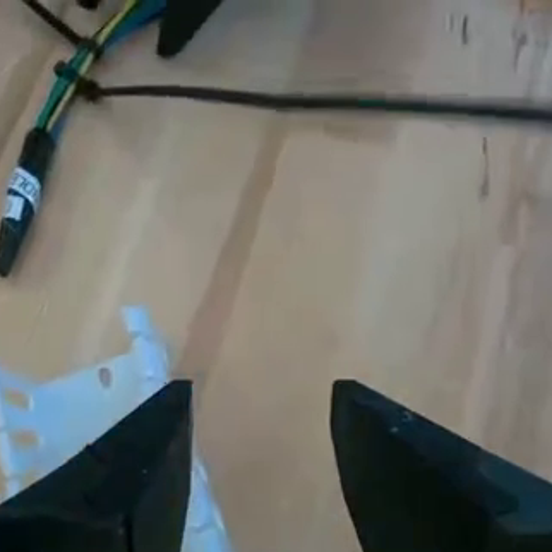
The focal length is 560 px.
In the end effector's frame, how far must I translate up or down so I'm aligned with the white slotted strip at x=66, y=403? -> Down: 4.6 centimetres.
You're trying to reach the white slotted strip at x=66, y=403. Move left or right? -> Left.
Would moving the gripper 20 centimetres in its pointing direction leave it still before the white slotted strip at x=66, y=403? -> No.
